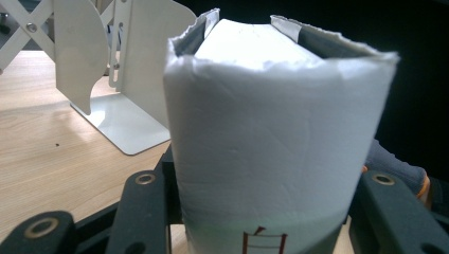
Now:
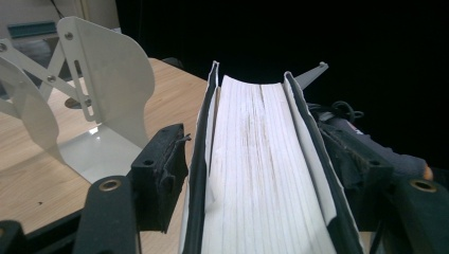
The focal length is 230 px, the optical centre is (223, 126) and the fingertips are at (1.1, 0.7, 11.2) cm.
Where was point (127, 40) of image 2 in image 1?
[182, 10]
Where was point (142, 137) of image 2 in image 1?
[161, 112]
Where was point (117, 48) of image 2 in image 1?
[164, 16]
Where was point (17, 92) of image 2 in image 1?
[61, 35]
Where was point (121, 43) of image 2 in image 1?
[170, 12]
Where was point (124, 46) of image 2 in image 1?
[173, 16]
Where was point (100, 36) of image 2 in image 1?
[152, 2]
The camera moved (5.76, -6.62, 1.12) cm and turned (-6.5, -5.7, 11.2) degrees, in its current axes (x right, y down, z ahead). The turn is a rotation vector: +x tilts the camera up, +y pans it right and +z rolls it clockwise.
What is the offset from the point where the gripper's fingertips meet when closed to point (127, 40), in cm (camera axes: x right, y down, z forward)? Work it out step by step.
In image 1: (182, 10)
Lens distortion: small
With the camera's turn undone = (182, 10) rotated by (6.5, 5.7, -11.2) degrees = (178, -13)
Disparity in y = -13 − 40 = -53 px
Pixels from centre = -13 − 126 = -139 px
Depth = (focal length × move down − pixels from centre × move ahead) / disparity = (230 × (-6.62) − (-139) × 1.12) / (-53) = (-1522.6 − (-155.68)) / (-53) = -1366.92 / (-53) = 25.8 cm
Right of the camera = (x − centre x) × depth / focal length = (127 − 223) × 25.8 / 230 = -10.8 cm
Down from the camera = (y − centre y) × depth / focal length = (40 − 126) × 25.8 / 230 = -9.6 cm
From the fingertips = (right, down, depth) − fingertips = (-10.8, -9.6, 25.8) − (1.1, 0.7, 11.2) = (-11.9, -10.3, 14.6) cm
If I closed now, would that point be between the fingertips? no
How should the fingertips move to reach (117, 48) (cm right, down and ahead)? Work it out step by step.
In image 1: (164, 16)
Lens distortion: small
With the camera's turn undone = (164, 16) rotated by (6.5, 5.7, -11.2) degrees = (162, -2)
Disparity in y = -2 − 48 = -50 px
Pixels from centre = -2 − 126 = -128 px
Depth = (focal length × move down − pixels from centre × move ahead) / disparity = (230 × (-6.62) − (-128) × 1.12) / (-50) = (-1522.6 − (-143.36)) / (-50) = -1379.24 / (-50) = 27.6 cm
Right of the camera ≈ -12.9 cm
Down from the camera ≈ -9.5 cm
From the fingertips = (right, down, depth) − fingertips = (-12.9, -9.5, 27.6) − (1.1, 0.7, 11.2) = (-14.0, -10.2, 16.4) cm
If I closed now, would that point be between the fingertips? no
